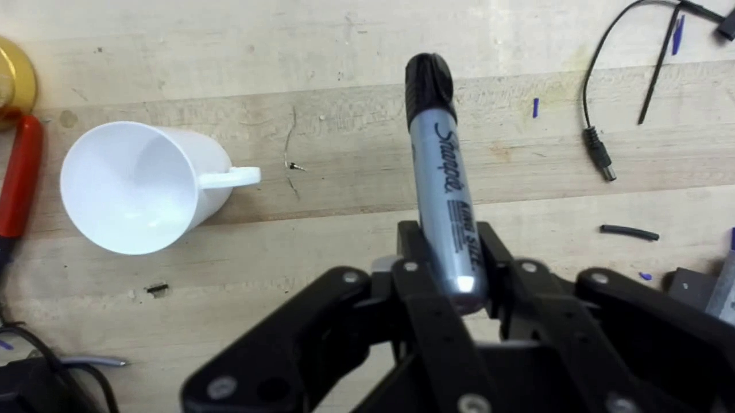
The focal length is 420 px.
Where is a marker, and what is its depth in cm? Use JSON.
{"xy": [442, 167], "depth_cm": 16.8}
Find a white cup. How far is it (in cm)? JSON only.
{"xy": [132, 189], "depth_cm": 29.1}
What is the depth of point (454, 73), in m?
0.304
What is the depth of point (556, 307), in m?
0.101
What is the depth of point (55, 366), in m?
0.313
